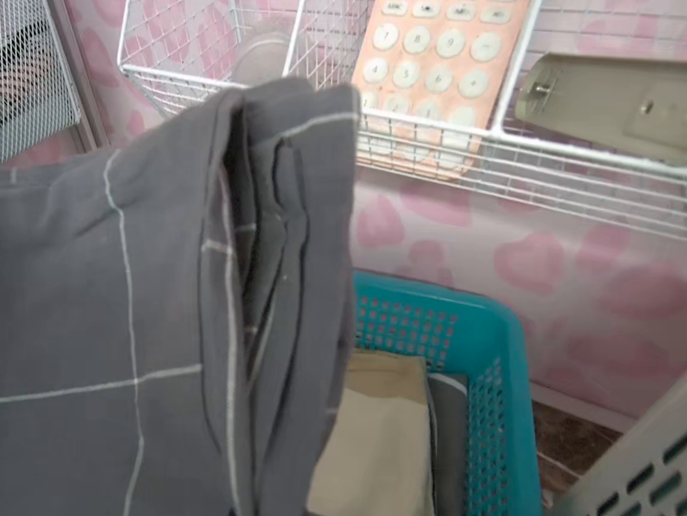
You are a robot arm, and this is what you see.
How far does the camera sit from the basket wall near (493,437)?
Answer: Roughly 13.7 in.
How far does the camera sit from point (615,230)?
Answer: Roughly 15.7 in.
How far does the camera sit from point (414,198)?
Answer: Roughly 17.3 in.
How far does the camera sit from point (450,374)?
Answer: Roughly 16.8 in.
